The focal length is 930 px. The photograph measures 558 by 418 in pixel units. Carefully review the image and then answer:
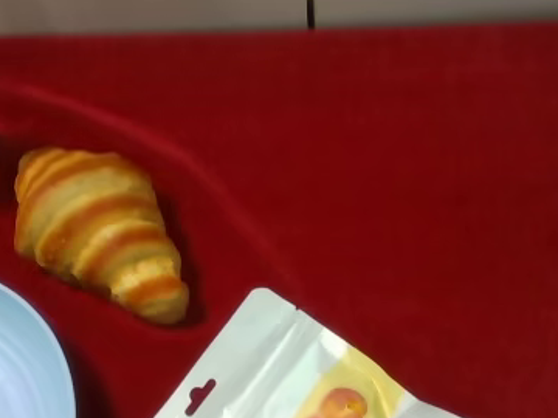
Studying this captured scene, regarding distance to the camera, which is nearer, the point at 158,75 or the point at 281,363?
the point at 281,363

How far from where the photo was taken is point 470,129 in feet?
1.935

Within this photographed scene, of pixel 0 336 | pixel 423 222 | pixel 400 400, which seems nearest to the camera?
pixel 400 400

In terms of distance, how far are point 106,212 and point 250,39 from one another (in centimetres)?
21.1

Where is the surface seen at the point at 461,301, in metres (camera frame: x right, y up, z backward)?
(0.097, -0.049, -0.507)

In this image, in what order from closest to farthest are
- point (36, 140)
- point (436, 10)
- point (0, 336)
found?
1. point (0, 336)
2. point (36, 140)
3. point (436, 10)

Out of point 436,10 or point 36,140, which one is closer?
point 36,140

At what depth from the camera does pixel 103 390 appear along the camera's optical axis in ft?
1.579

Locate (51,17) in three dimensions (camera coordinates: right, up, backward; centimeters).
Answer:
(-16.8, 14.2, -68.5)

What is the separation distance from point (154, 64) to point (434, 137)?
0.201 metres

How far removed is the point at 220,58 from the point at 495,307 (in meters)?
0.264

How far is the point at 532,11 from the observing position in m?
0.677

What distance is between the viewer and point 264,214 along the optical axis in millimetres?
554

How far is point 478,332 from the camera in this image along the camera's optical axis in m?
0.494

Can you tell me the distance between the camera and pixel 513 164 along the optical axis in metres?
0.569

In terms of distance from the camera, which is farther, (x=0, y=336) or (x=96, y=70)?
(x=96, y=70)

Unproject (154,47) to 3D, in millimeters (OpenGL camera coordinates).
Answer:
(-89, 115, -660)

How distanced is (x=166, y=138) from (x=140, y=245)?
0.391 ft

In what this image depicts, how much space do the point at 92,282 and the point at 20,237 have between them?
4.9 cm

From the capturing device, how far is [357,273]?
1.713 feet

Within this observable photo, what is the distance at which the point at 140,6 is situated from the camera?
67.6cm

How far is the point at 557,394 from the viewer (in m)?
0.469
